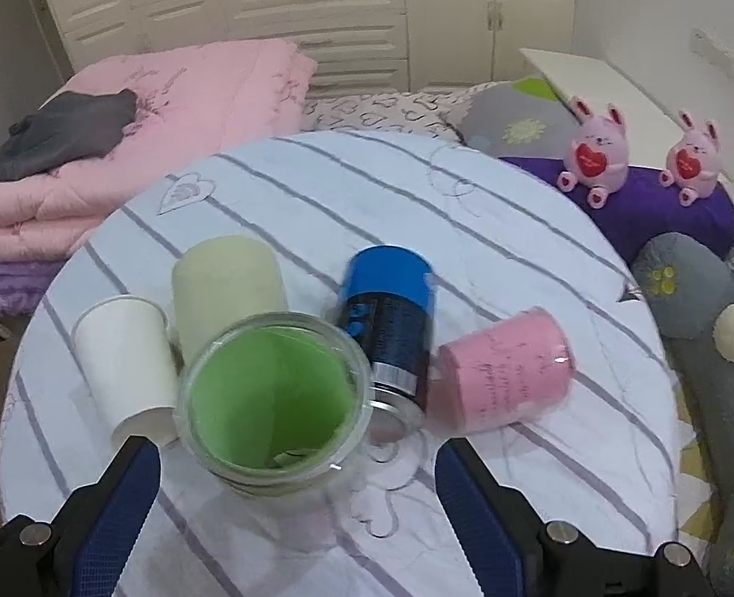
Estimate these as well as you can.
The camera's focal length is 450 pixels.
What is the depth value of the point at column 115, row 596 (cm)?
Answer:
18.7
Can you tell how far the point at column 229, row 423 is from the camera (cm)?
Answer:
16.0
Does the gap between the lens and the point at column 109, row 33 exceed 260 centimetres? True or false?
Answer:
false
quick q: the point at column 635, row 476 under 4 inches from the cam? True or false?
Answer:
false
